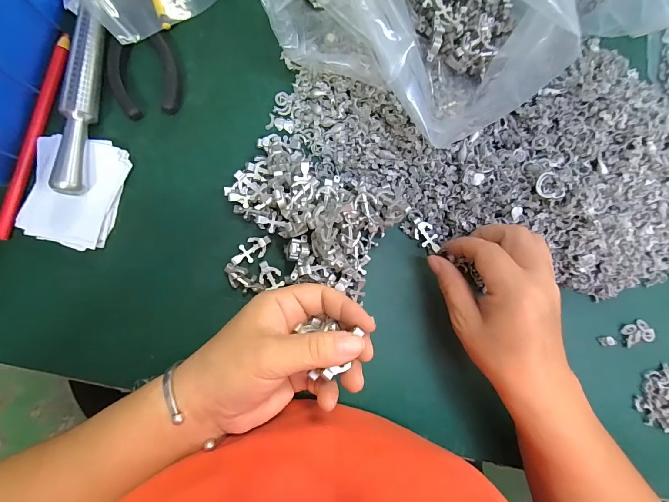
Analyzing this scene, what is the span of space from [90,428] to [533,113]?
0.386 meters

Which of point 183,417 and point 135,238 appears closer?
point 183,417

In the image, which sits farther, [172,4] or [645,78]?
[645,78]

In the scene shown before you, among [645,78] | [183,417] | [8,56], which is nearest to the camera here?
[183,417]

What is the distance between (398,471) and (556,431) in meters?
0.109

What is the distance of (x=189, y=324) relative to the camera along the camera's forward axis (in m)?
0.270

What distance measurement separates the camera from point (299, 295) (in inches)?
8.50

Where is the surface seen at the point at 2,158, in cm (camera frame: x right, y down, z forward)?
(-25.0, -6.9, 24.6)

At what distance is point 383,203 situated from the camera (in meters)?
0.262

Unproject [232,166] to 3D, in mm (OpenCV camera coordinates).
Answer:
(-88, -73, 280)

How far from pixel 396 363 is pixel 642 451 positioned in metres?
0.247

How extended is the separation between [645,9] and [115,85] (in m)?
0.397

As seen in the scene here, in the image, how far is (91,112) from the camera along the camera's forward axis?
253mm

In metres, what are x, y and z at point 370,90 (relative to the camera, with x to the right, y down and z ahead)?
(0.030, -0.134, 0.272)

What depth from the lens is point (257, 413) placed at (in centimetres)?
20.4

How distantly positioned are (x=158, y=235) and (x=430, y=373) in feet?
0.862

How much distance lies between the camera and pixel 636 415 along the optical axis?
30.4cm

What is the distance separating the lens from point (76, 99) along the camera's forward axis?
9.62 inches

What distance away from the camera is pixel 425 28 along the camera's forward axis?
28.5cm

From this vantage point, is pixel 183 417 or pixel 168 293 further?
pixel 168 293

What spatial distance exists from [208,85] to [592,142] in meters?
0.325

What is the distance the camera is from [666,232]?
0.302 meters

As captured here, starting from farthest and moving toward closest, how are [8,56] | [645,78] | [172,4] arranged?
[645,78] > [172,4] > [8,56]
